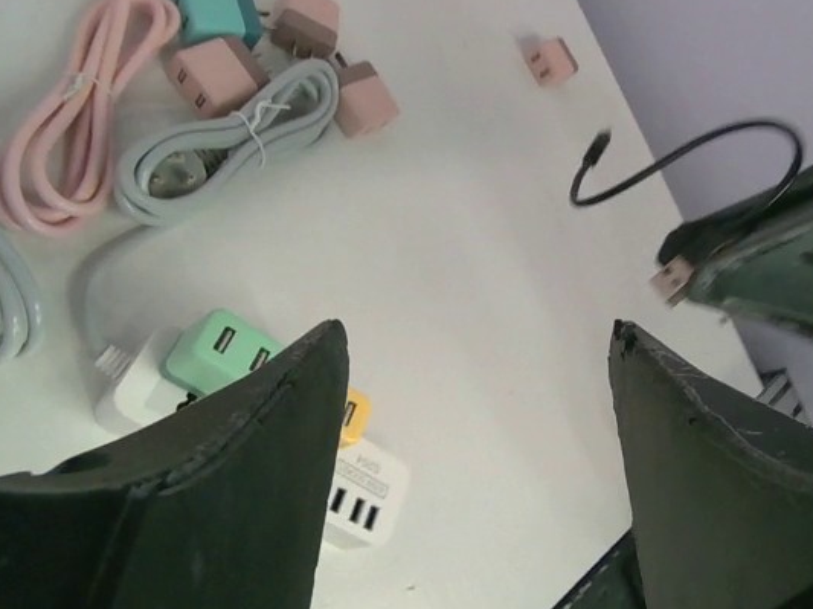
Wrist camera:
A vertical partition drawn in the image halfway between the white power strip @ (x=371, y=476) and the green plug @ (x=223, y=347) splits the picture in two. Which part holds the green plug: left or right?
Left
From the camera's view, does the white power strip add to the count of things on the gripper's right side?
No
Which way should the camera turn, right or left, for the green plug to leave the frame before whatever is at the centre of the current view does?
Right
